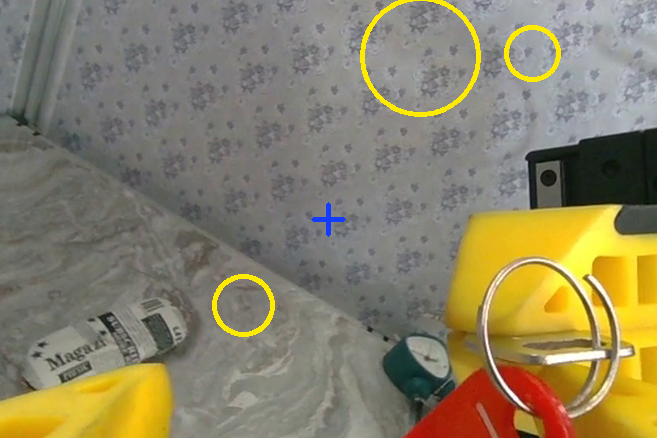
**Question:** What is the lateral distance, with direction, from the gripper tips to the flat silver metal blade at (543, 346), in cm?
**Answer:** Right: 3.2 centimetres

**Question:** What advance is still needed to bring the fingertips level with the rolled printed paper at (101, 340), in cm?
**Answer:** 28.9 centimetres

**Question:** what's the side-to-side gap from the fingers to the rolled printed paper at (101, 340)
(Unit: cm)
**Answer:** Left: 24.1 centimetres

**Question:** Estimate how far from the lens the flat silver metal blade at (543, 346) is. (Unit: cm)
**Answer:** 8.4 centimetres

